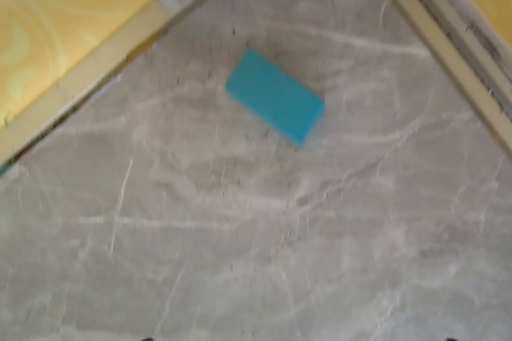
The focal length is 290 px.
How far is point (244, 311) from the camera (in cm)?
19.7
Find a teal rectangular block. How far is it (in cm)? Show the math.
Location: (288, 107)
Endpoints: (235, 68), (313, 125)
Size in the image = √((313 − 235)² + (125 − 68)²) = 97 px
Real size ≈ 6.1 cm
Distance = focal length × real size / size in the image = 290 × 6.1 / 97 = 18.2 cm
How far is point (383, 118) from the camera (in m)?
0.192
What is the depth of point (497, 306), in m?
0.184
